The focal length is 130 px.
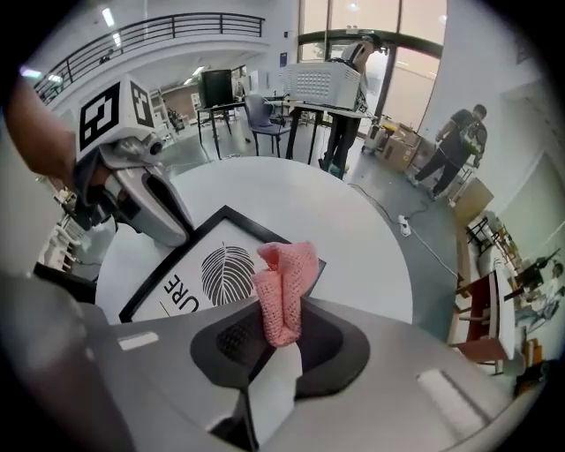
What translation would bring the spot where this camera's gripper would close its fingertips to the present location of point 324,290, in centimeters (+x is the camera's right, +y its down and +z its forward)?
(4.9, 0.9, 2.0)

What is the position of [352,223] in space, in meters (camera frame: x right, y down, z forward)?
(0.101, -0.009, 0.181)

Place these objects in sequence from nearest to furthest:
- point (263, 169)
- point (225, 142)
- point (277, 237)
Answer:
point (277, 237) < point (263, 169) < point (225, 142)

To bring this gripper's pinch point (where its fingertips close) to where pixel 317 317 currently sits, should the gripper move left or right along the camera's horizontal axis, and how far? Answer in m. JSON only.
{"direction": "right", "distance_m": 0.028}

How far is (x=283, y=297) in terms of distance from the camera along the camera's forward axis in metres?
0.088

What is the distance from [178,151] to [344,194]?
3.437 m

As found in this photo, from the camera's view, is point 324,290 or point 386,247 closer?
point 324,290

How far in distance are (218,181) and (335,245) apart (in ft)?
0.768

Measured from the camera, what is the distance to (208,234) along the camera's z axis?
0.521 ft

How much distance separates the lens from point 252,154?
189.5 cm

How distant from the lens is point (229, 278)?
0.420ft

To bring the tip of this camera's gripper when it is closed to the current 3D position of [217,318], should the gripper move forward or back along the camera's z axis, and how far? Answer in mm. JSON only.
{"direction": "back", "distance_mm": 44}

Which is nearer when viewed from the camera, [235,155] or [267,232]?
[267,232]

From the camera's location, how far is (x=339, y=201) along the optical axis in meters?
0.208

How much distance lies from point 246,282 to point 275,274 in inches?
1.98

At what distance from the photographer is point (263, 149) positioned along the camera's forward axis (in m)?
1.923

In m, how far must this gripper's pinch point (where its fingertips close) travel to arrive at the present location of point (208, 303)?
0.068

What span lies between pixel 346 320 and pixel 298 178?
23.3 centimetres

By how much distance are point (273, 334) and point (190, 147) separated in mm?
3402

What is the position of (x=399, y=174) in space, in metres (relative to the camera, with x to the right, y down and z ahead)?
(1.970, -0.940, 1.744)

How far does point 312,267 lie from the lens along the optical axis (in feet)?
0.324

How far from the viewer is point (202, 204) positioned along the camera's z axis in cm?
19.8

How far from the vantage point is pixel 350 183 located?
4.781 ft

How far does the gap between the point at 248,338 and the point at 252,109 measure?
189.4cm

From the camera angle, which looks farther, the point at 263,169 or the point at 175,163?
the point at 175,163

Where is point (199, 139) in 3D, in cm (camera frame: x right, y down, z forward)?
(-192.8, -207.8, 245.2)

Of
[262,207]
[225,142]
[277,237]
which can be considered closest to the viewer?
[277,237]
